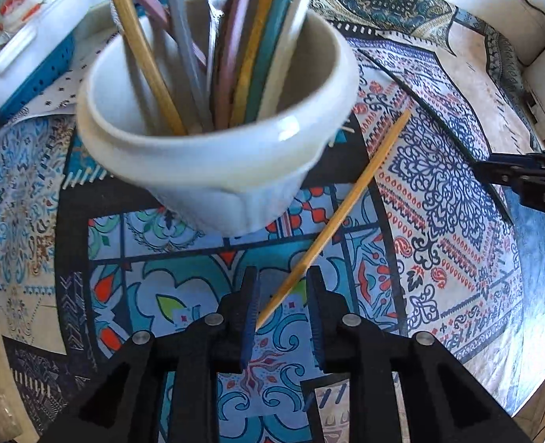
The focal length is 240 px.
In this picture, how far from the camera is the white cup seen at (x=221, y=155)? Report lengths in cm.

Roughly 4.7cm from the viewpoint.

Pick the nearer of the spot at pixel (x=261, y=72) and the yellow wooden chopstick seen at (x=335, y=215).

the spot at pixel (x=261, y=72)

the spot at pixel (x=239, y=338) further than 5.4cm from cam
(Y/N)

Y

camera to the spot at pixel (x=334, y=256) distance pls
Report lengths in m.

Looks like 0.136m.

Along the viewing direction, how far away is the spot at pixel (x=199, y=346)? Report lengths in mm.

That's 67mm.

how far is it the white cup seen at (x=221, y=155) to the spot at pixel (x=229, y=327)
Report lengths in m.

Roughly 0.060m in a straight line.

